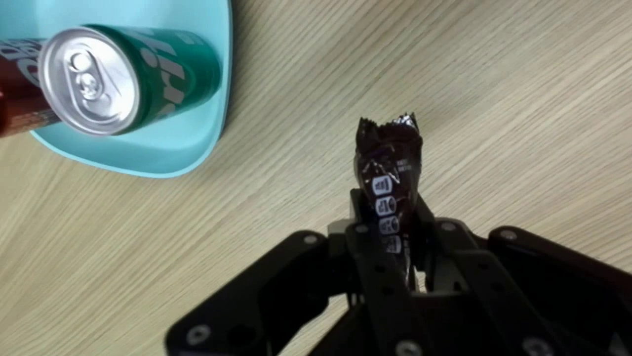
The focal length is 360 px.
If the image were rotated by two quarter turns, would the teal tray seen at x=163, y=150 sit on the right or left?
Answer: right
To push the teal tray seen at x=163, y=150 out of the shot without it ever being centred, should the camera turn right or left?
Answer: right
